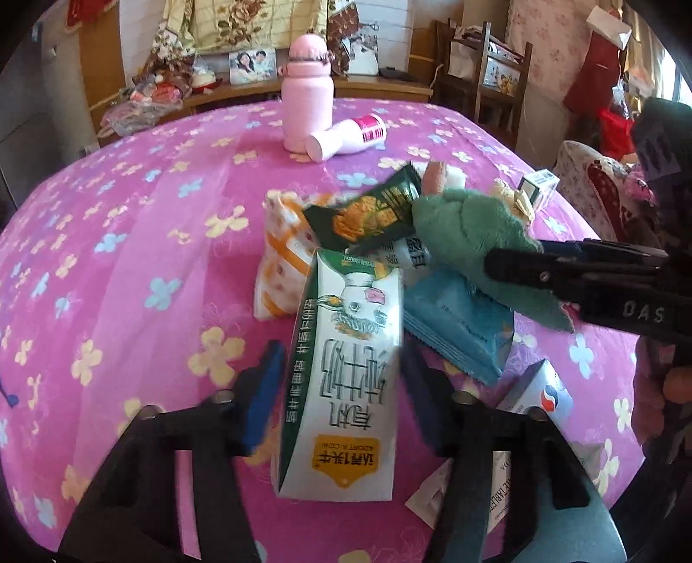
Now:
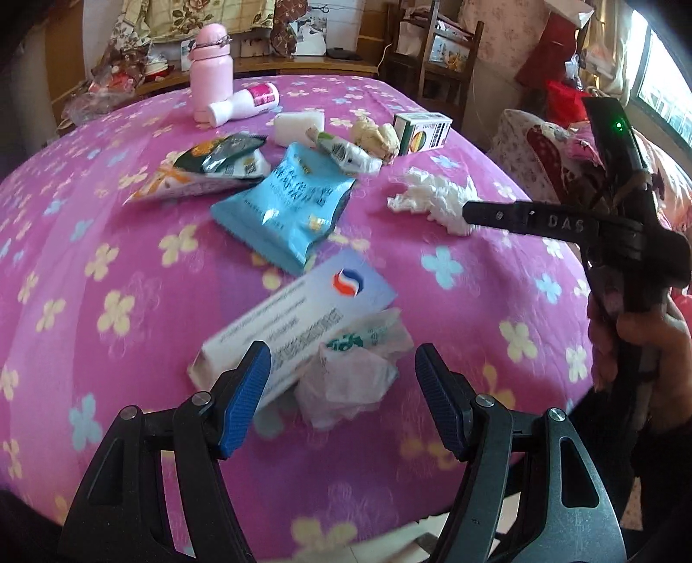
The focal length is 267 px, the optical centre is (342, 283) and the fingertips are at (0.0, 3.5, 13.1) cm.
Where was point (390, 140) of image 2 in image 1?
[534, 212]
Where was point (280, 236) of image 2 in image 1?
[484, 351]
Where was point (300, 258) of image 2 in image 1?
[498, 372]
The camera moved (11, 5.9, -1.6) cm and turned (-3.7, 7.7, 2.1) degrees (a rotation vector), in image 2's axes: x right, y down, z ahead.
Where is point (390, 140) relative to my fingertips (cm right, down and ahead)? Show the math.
Same point in image 1: (534, 212)
Lens distortion: too large to triangulate
Estimated depth ≈ 25.4 cm
Right of the camera ≈ 5.2 cm
Down from the camera ≈ -15.3 cm
From the fingertips = (right, down, depth) - fingertips = (5.2, -15.3, 25.4) - (0.0, 3.5, 13.1) = (5.2, -18.8, 12.3) cm
Between the fingers? no
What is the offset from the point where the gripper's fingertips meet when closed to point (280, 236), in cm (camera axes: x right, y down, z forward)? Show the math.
Same point in image 1: (484, 351)
Lens distortion: too large to triangulate
Estimated depth ≈ 17.1 cm
Right of the camera ≈ -4.1 cm
Down from the camera ≈ -3.1 cm
From the fingertips = (right, down, depth) - fingertips = (-4.1, -3.1, 17.1) - (0.0, 3.5, 13.1) = (-4.1, -6.6, 4.0) cm
Between the fingers? no
